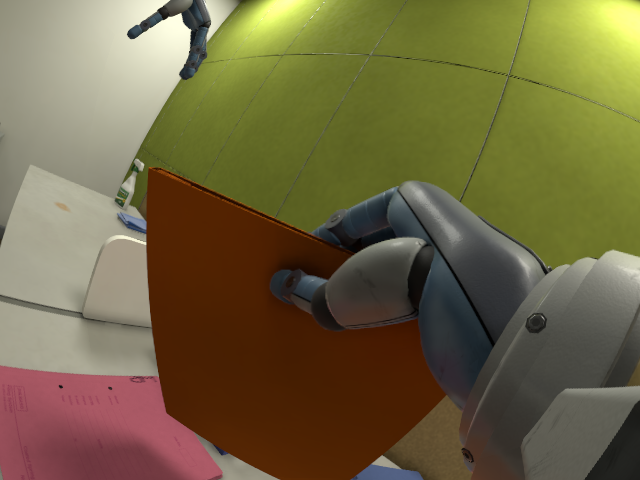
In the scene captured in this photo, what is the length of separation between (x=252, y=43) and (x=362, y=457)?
6.414 feet

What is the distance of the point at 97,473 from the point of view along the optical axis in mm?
211

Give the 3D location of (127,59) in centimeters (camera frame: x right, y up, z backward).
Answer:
(-139.8, 131.1, -162.0)

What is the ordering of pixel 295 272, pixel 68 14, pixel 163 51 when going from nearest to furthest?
pixel 295 272 → pixel 68 14 → pixel 163 51

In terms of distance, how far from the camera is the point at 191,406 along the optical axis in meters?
0.258

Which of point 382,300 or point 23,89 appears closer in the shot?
point 382,300

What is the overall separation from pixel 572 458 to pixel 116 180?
257.7cm

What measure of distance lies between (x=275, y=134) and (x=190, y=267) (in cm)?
106.0

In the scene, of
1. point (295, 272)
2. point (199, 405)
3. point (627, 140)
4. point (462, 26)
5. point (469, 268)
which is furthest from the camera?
point (462, 26)

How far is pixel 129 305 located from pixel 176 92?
1.988 metres

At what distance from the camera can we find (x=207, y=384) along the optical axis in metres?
0.226

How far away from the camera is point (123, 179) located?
2013 millimetres

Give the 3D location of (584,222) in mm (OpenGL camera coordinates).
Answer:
(620, 41, -521)

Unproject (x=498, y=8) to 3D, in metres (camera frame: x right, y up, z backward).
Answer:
(0.668, 0.866, -0.761)

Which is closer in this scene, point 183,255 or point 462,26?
point 183,255

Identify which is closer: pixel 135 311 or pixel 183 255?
pixel 183 255

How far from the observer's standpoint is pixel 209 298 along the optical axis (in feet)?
0.593

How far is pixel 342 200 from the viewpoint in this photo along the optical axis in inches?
35.07

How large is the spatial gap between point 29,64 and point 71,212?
143.1 centimetres

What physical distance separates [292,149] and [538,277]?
107.1cm

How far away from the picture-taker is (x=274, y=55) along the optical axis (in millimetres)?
1348

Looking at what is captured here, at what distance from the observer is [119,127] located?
181.9cm

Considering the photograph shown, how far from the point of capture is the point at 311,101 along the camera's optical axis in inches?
42.88
